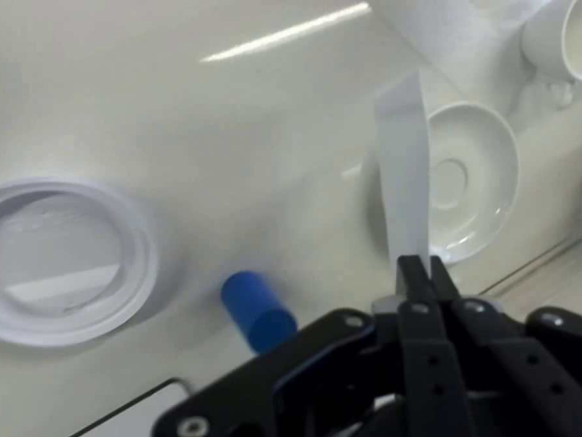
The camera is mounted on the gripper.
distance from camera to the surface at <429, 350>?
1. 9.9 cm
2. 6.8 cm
1. 9.9 cm

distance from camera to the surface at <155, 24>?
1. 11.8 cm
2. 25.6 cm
2. 25.6 cm

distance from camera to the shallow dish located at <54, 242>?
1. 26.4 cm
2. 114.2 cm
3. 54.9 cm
1. 26.4 cm

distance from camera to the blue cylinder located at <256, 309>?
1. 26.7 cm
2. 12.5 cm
1. 26.7 cm

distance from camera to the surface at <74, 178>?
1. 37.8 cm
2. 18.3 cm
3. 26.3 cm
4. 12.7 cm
3. 26.3 cm

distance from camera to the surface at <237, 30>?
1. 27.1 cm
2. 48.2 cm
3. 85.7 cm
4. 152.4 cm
1. 27.1 cm

